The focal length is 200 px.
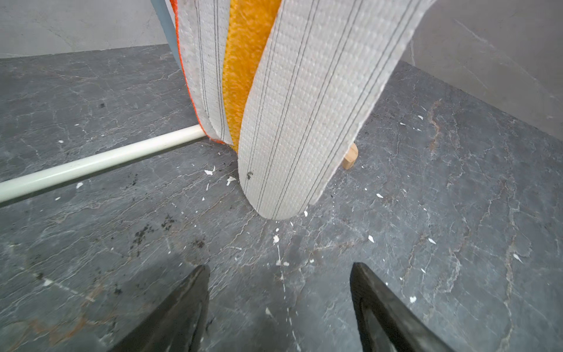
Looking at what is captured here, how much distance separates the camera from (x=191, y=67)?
0.551 ft

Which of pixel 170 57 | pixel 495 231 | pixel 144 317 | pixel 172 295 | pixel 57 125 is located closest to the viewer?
pixel 172 295

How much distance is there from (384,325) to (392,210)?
15.3 centimetres

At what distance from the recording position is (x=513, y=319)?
0.471 feet

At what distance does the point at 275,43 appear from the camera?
9.7 centimetres

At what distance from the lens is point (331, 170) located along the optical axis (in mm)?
98

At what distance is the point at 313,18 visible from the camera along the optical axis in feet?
0.265

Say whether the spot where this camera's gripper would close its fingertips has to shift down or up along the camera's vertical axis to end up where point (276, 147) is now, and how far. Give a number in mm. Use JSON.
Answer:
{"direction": "up", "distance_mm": 63}

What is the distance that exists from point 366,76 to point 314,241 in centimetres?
12.8

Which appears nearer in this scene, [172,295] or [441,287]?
[172,295]

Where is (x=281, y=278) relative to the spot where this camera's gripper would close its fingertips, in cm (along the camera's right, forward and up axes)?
(0.0, 4.9, -2.5)

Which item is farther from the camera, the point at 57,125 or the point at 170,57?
the point at 170,57

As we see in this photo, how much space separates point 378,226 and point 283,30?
16.7 cm

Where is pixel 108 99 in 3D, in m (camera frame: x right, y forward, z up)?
(-0.226, 0.258, 0.085)

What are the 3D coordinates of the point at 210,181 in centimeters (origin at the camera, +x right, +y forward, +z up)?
(-6.9, 19.3, -1.1)

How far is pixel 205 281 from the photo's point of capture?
92mm

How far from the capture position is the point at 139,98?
0.266 meters

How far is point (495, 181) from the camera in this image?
23.6cm

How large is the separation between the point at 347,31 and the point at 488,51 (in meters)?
0.544

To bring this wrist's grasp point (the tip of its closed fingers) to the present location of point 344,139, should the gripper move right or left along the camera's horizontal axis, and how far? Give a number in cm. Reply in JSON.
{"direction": "right", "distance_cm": 2.9}

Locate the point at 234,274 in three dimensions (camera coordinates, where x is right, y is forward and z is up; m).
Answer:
(-0.034, 0.143, -0.072)

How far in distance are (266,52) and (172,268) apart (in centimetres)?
14.8

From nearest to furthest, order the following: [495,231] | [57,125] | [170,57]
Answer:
[495,231] → [57,125] → [170,57]

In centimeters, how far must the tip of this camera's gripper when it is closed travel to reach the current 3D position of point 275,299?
5.3

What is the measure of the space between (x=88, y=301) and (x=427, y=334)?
18.0 cm

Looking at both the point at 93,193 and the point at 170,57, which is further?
the point at 170,57

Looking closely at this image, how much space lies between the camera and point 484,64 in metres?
0.411
